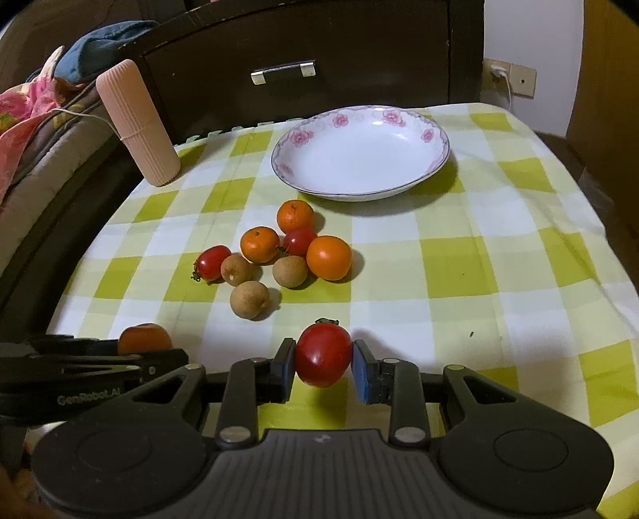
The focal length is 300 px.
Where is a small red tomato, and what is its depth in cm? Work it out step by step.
Pixel: (324, 348)
Edge pixels: (318, 387), (328, 320)
Size in the image = sqrt((328 - 318)^2 + (387 - 320)^2) = 68 px
Real size ≈ 3.2 cm
Distance from the camera = focal length * real size / size in the image = 300 * 3.2 / 68 = 14.1 cm
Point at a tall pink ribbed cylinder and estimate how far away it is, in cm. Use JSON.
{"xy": [120, 87], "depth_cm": 23.7}
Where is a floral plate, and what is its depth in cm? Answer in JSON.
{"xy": [354, 153], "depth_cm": 31.5}
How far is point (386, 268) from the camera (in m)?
0.23
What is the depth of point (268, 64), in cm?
33.5
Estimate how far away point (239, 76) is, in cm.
35.3
